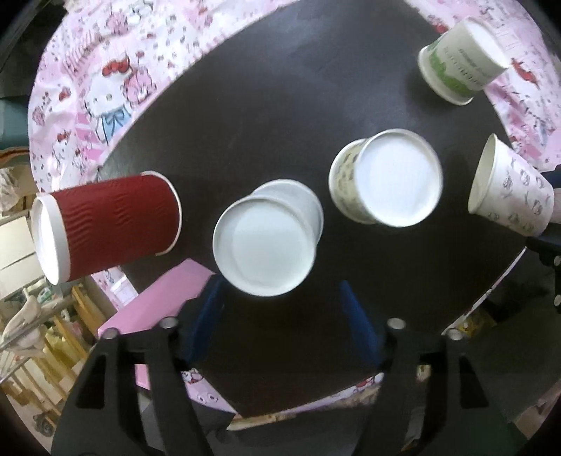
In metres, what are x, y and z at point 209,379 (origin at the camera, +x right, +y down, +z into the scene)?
(-0.104, 0.221, 0.239)

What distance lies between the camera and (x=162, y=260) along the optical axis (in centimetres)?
20.8

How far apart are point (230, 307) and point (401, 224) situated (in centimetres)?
17.9

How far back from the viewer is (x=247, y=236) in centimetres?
10.5

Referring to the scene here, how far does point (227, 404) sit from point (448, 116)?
44.6 cm

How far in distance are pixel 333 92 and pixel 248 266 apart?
15.7 centimetres

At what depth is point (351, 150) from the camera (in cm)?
14.4

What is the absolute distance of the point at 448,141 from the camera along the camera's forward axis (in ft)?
0.488

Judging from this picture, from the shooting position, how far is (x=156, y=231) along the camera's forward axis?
0.164 metres

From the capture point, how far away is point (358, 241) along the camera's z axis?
0.179 meters

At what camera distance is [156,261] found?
20.9 cm

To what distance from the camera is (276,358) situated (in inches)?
8.49

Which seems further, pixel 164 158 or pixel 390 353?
pixel 164 158

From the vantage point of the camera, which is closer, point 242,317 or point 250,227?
point 250,227

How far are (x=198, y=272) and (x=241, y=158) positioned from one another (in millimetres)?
111

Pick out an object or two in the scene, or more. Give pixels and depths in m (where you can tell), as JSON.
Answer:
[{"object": "ribbed dark red paper cup", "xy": [112, 225], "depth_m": 0.115}, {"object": "mat", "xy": [263, 105], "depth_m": 0.167}, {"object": "plain white paper cup", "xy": [267, 242], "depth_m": 0.105}, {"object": "pink cartoon-print tablecloth", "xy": [105, 88]}]

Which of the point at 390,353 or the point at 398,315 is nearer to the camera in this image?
the point at 390,353

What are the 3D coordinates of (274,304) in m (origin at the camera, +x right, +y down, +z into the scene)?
(-0.008, 0.077, 0.201)
